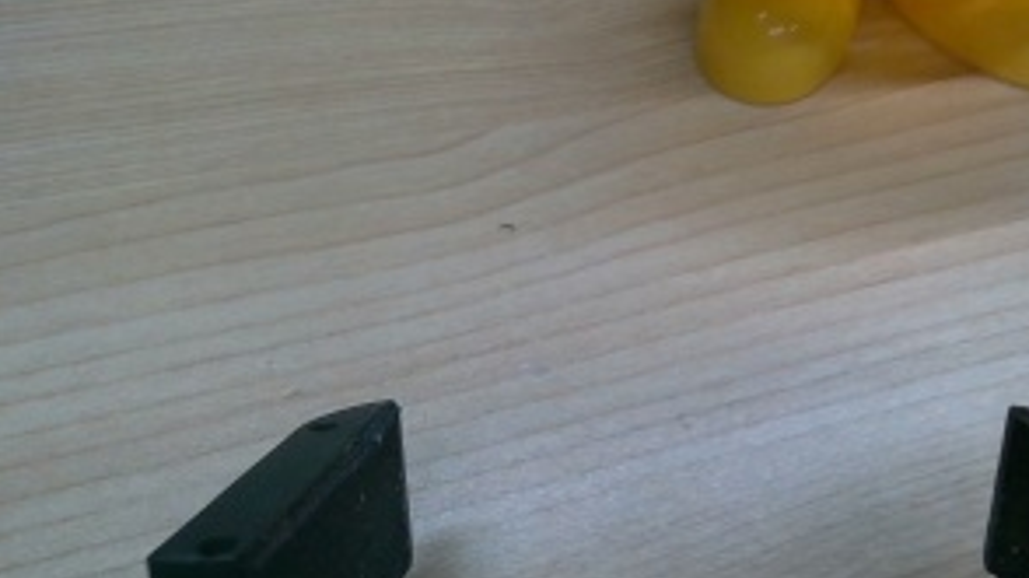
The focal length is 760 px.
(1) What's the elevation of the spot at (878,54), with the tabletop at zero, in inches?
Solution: 0.0
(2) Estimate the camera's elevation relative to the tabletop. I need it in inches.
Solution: 4.1
